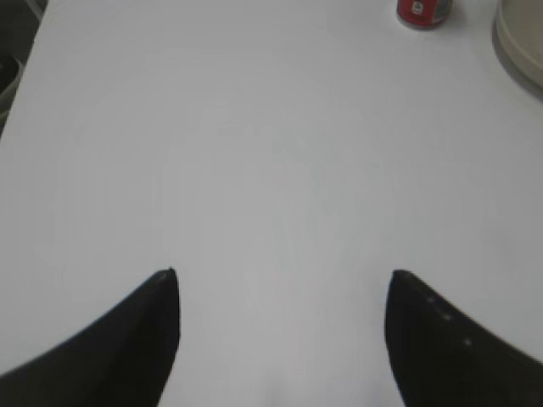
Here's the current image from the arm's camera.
What's the range from the camera to the spot at pixel (377, 116) in m? -> roughly 0.410 m
I'd like the distance from the camera to the spot at pixel (227, 196). Report lengths in m. -> roughly 0.377 m
If I drew a straight line from the spot at pixel (341, 279) to the spot at pixel (131, 255), how long would it be in m? -> roughly 0.177 m
Tell me how far into the scene the spot at pixel (341, 279) sits, measured from the camera. Report lengths in m. -> roughly 0.333 m
